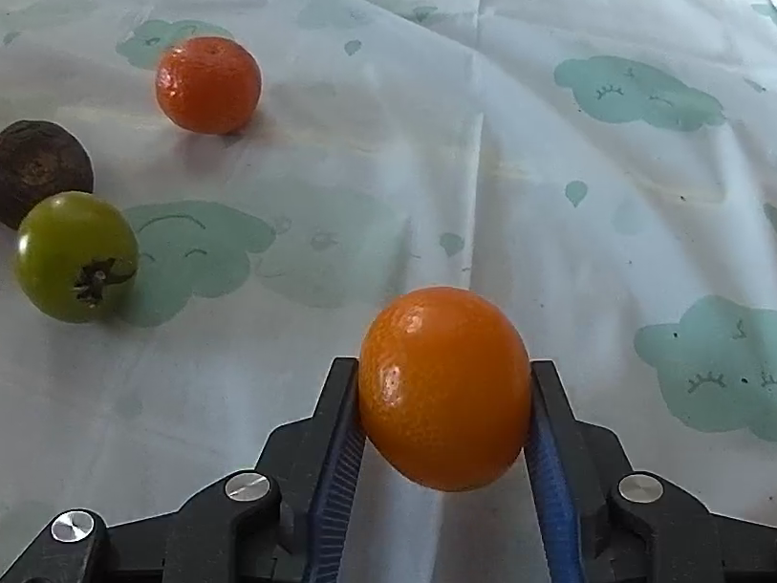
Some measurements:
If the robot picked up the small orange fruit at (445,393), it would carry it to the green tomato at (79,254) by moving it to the left in the frame.
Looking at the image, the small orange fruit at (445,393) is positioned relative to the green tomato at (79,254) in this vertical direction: down.
